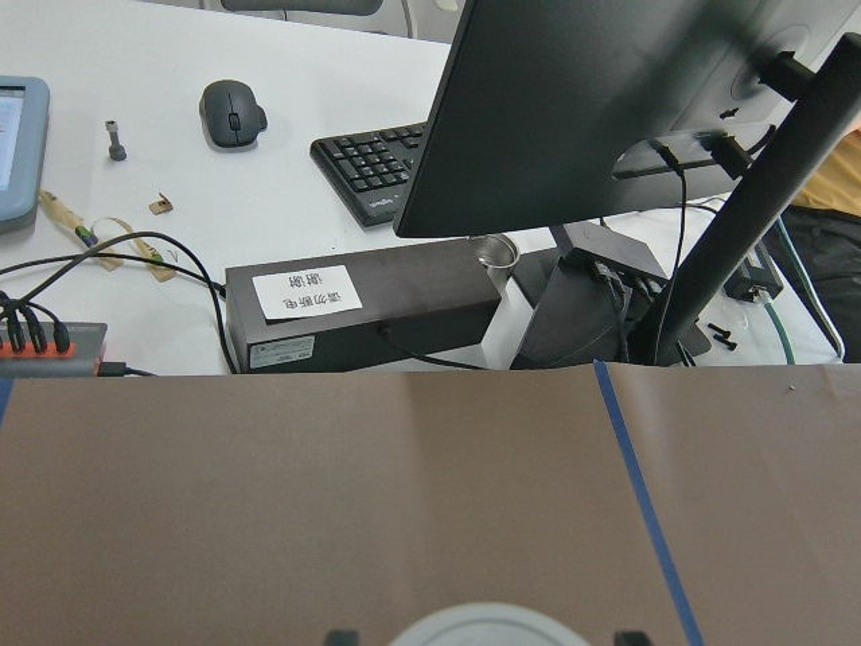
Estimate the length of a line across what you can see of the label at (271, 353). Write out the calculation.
True size: about 5.0 cm
Endpoints: (249, 358), (312, 346)
Size in the image = sqrt((312 - 249)^2 + (358 - 346)^2) = 64 px
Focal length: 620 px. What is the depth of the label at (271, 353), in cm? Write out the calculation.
Depth = focal length * true size / size in the image = 620 * 5.0 / 64 = 48.4 cm
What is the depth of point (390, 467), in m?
0.393
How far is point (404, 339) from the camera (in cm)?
54.7
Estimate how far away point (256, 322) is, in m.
0.484
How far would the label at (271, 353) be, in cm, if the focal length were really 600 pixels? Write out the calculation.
Depth = focal length * true size / size in the image = 600 * 5.0 / 64 = 46.9 cm
